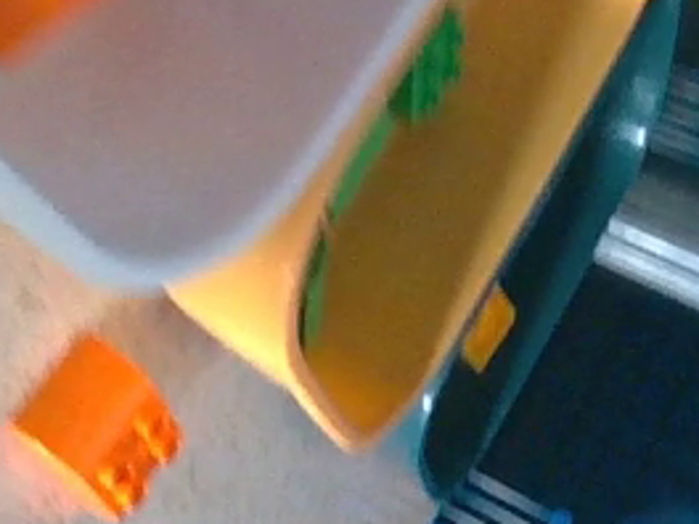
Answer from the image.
Input: Please compute the straight-line distance between the orange-yellow tray at column 372, row 326 and pixel column 184, row 475.
Output: Somewhere around 8.9 cm.
Input: Of pixel column 679, row 467 and the orange-yellow tray at column 372, row 326, is the latter farther from the camera?
Output: Nope.
Input: Let me know the depth of pixel column 366, row 422.
Output: Depth: 32.6 cm.
Input: Tell me if pixel column 350, row 498 is beyond 100 cm from the camera.
Output: Nope.
Input: Which is farther from the spot the photo was taken from, pixel column 374, row 146 or pixel column 131, row 250?
Output: That's pixel column 374, row 146.
